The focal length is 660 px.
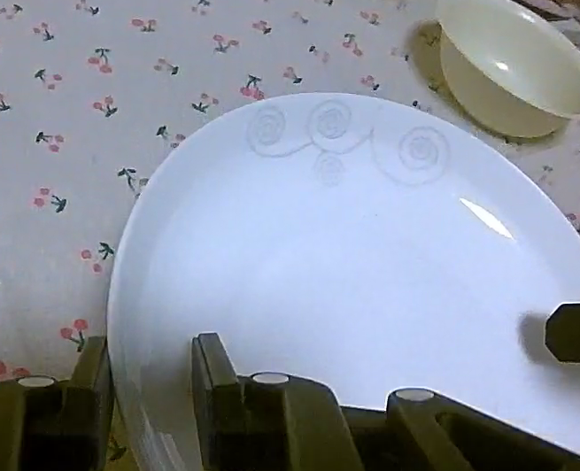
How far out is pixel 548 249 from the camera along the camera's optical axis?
0.23 metres

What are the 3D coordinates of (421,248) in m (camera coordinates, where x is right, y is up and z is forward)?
(0.046, -0.005, 0.226)

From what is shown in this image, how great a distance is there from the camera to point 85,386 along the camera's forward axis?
0.11m

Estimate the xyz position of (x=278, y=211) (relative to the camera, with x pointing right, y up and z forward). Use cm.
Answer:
(-0.4, 0.8, 20.6)

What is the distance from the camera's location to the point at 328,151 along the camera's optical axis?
0.706 ft

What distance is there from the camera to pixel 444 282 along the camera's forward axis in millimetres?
224

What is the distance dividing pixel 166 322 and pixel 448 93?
275 millimetres

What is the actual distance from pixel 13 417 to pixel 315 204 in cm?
14.3

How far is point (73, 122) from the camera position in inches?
10.75

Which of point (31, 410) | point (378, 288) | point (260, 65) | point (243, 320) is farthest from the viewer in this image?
point (260, 65)

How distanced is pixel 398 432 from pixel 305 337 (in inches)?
3.89

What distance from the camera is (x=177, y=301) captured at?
6.77 inches

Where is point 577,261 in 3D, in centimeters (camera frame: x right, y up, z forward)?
(10.5, -1.0, 22.2)

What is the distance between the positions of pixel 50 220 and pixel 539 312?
0.605ft

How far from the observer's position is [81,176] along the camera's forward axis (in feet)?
0.84

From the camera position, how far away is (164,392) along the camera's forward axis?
15.4 cm

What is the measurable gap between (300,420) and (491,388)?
0.14 metres

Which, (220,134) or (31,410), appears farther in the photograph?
(220,134)

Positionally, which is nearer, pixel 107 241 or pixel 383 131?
pixel 383 131

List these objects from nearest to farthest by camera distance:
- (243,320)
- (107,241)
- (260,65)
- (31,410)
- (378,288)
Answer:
(31,410) → (243,320) → (378,288) → (107,241) → (260,65)

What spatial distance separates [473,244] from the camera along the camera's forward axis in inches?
9.07

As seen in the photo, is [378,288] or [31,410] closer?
[31,410]

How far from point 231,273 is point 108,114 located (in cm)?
13.1
